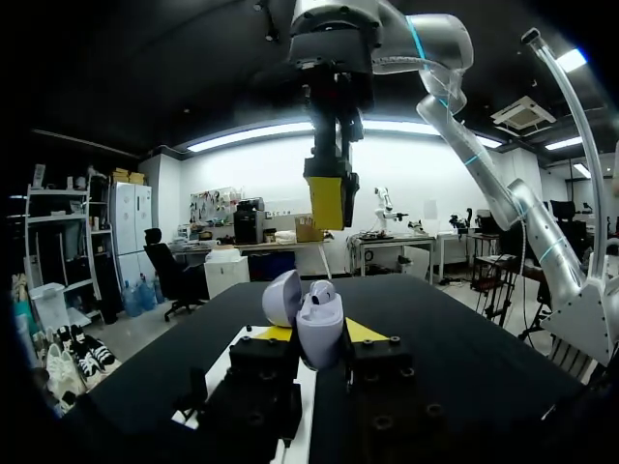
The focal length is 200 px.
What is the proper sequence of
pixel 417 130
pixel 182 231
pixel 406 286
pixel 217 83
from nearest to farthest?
pixel 406 286
pixel 217 83
pixel 417 130
pixel 182 231

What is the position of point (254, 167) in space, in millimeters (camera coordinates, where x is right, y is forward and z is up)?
(-1158, 3138, 1278)

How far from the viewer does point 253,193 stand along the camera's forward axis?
3.151 metres

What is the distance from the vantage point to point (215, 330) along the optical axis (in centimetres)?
36.9

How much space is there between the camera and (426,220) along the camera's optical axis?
2.552m

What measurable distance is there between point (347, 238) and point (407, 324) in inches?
109.76

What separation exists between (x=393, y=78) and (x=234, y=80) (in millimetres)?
2410

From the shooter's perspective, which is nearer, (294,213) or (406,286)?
(406,286)

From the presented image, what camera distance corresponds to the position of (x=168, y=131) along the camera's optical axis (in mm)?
2584

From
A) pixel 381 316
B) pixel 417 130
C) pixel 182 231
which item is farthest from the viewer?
pixel 182 231

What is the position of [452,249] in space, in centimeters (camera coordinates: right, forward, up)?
(226.6, 309.5, -11.2)

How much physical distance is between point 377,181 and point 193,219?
10.822 ft

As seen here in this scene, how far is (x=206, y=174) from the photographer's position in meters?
3.171

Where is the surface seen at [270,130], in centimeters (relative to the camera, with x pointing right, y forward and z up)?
(-79.7, 264.9, 168.4)

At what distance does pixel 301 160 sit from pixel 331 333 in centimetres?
333.8

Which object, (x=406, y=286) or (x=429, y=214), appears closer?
(x=406, y=286)

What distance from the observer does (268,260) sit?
2.812 meters

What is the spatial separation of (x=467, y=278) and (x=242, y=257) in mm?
3338

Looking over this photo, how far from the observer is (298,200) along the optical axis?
3.125 meters

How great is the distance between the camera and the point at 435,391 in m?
0.175

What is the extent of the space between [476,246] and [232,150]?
4193 millimetres

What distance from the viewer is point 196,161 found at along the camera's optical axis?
10.402 ft
